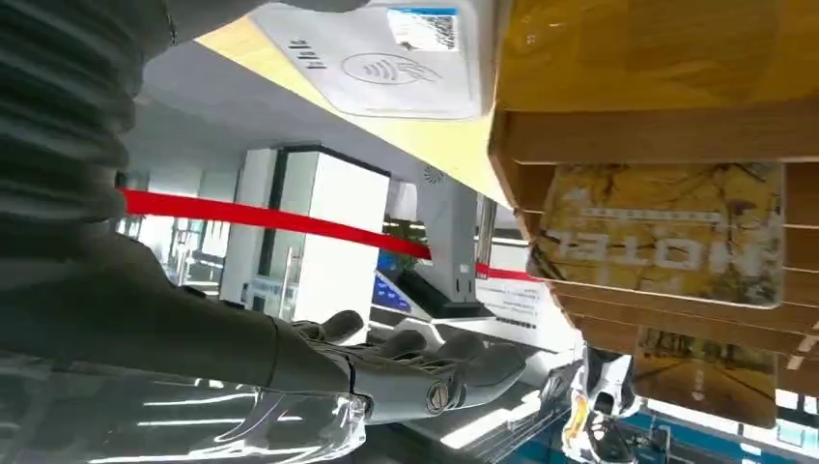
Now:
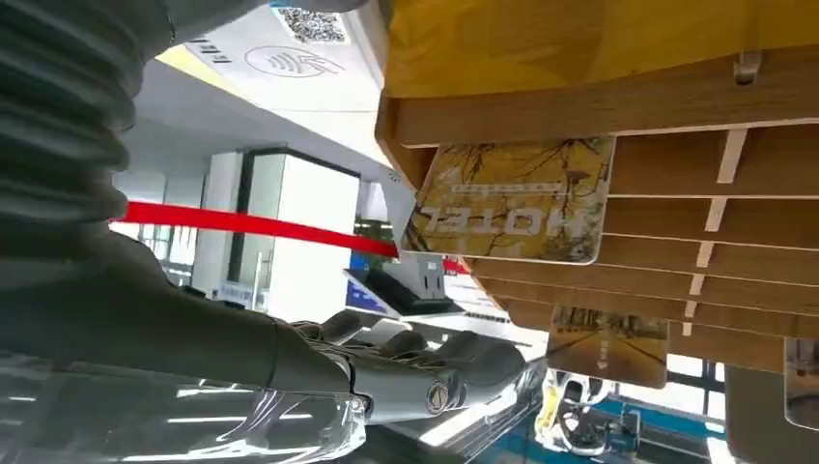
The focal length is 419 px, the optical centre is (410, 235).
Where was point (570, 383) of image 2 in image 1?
[601, 394]
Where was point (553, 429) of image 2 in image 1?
[581, 441]
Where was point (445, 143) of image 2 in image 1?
[570, 162]
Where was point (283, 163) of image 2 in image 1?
[316, 161]
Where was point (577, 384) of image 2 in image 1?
[608, 396]
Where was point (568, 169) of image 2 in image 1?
[726, 198]
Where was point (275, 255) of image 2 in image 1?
[305, 251]
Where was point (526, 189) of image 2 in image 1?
[676, 218]
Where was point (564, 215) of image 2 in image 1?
[730, 249]
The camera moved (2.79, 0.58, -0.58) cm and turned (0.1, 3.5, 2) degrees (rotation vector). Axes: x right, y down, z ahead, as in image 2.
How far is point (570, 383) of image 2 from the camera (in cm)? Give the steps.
Match in image 1: (601, 394)
Lens distortion: small
Corrected for the turn = (601, 394) rotated by (-0.1, -3.5, -2) degrees = (576, 385)
Shift in x = 576 - 570 = 6 px, too small to triangulate
Estimated depth ≈ 184.0 cm
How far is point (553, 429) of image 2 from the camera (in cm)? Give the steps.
Match in image 1: (581, 441)
Lens distortion: small
Corrected for the turn = (581, 441) rotated by (-0.1, -3.5, -2) degrees = (559, 432)
Shift in x = 559 - 553 = 6 px, too small to triangulate
Estimated depth ≈ 207.4 cm
